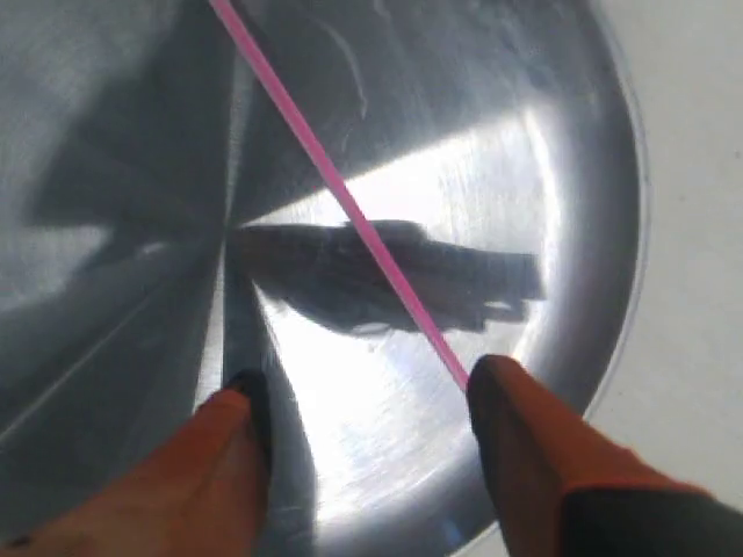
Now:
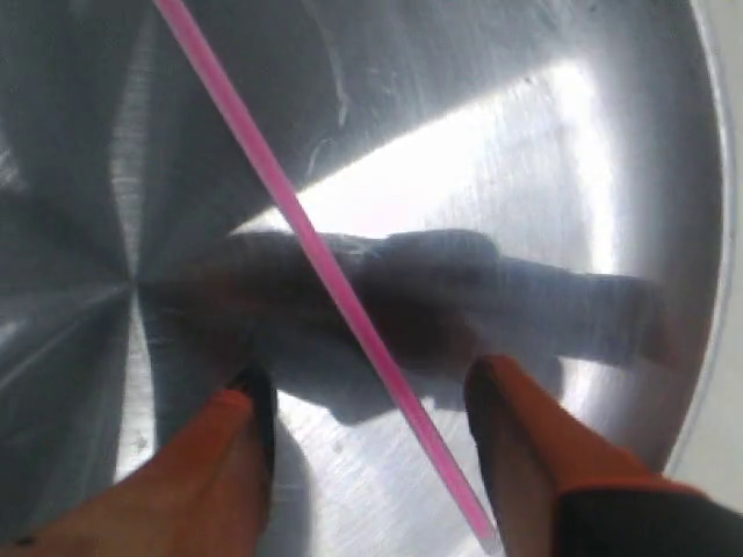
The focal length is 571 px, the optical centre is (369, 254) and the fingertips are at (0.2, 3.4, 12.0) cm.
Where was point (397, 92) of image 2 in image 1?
[401, 96]
